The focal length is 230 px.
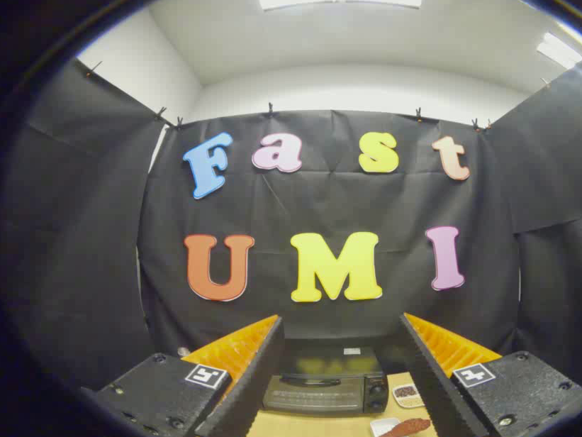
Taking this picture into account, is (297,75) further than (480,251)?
Yes

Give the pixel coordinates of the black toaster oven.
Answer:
(325, 389)

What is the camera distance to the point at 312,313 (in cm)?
77.5

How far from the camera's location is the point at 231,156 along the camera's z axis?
1.034 meters

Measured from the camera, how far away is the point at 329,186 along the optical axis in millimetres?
937

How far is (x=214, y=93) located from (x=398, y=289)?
88.73 inches

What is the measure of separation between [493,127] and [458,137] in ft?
0.996

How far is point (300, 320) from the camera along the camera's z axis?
77.1cm

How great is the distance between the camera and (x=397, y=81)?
1.385 metres

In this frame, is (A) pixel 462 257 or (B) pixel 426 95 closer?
(A) pixel 462 257

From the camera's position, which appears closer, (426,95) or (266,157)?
(266,157)

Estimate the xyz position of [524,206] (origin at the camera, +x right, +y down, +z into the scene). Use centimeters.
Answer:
(109.6, -8.9, 65.0)

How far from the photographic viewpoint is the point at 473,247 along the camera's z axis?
2.443ft

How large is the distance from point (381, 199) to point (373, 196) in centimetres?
3.9

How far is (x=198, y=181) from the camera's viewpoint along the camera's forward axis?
100.3cm

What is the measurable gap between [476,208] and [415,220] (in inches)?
13.76

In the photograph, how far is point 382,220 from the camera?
87.1 cm

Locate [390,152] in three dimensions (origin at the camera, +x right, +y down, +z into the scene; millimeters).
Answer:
(453, -363, 959)
